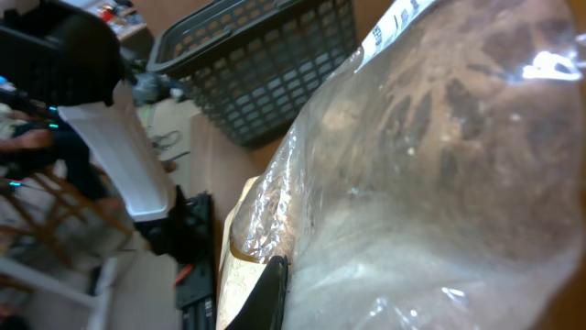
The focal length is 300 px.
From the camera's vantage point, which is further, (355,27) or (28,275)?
(28,275)

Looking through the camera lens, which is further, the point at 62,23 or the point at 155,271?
the point at 155,271

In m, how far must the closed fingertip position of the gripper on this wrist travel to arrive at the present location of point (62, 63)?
0.306

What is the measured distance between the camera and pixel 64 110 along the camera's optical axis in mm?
318

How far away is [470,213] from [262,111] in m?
0.583

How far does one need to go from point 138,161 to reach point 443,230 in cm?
37.4

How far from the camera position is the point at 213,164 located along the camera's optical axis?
0.767 metres

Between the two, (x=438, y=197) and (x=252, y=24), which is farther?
(x=252, y=24)

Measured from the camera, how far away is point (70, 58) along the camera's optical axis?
0.272 meters

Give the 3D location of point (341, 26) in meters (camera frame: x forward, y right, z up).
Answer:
(0.587, 0.101, 0.273)

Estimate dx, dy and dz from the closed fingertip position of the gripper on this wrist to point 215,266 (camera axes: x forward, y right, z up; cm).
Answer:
(44.0, -13.5, -15.0)

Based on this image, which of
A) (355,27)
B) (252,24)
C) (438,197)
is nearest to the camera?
(438,197)

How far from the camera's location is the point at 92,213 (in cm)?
223.7

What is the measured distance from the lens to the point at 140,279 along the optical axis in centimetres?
175.3

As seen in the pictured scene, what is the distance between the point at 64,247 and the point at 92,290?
55.1 centimetres

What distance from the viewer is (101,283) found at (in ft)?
5.780

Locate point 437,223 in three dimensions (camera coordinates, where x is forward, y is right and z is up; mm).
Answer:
(113, 56, -23)

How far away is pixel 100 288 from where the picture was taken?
68.58 inches

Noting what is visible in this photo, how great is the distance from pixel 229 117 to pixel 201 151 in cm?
22.1

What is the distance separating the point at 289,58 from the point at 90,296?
6.205 ft

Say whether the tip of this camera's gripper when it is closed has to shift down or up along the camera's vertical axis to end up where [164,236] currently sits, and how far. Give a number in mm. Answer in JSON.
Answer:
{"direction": "down", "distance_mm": 78}

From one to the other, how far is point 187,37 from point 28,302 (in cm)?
197.6

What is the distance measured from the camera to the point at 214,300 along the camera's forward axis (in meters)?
0.485

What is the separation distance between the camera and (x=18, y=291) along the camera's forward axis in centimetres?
169.9

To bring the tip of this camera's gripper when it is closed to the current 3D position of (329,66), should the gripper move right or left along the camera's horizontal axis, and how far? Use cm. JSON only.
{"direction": "right", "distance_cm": 8.4}

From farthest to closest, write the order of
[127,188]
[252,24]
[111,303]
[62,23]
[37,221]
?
[37,221]
[111,303]
[252,24]
[127,188]
[62,23]

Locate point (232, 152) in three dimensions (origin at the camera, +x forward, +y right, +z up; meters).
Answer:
(0.773, -0.151, 0.028)
